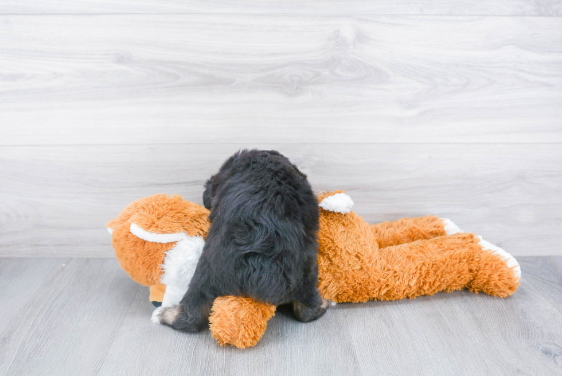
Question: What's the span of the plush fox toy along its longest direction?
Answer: about 74.8 centimeters

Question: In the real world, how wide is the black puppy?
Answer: about 18.4 centimeters

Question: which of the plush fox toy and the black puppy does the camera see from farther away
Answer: the plush fox toy

